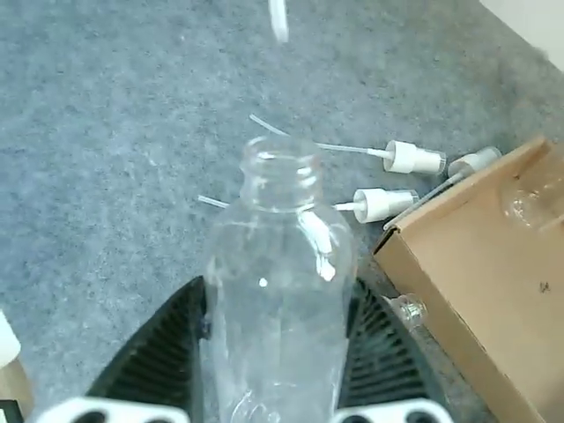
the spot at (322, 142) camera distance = 30.7 centimeters
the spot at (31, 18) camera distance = 32.4 centimeters
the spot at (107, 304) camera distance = 22.5 centimeters
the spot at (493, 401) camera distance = 22.0 centimeters
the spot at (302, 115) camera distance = 31.7 centimeters
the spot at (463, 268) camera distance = 26.9 centimeters
